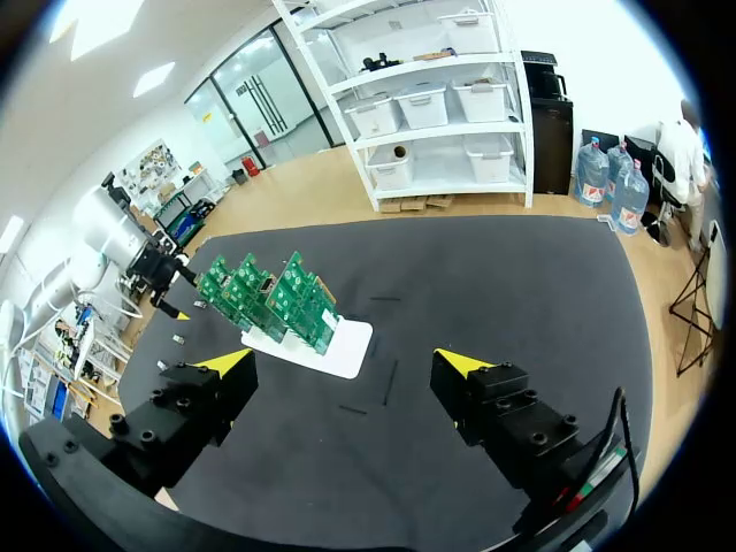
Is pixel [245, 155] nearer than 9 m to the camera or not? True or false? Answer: True
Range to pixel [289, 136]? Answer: 3.462 m
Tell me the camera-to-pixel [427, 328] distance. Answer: 0.288 m
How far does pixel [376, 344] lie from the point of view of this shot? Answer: 0.300 m
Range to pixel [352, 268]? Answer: 0.411 m
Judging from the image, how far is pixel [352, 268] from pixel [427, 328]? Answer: 0.172 m
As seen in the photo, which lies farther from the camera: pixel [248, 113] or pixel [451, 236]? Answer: Pixel [248, 113]
